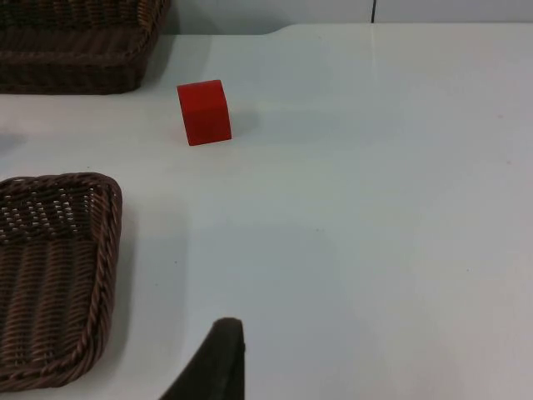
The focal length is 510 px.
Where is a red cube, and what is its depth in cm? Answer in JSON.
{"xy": [202, 99], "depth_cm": 53.7}
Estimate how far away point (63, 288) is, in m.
0.442
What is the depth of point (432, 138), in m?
0.558
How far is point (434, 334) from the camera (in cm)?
40.9
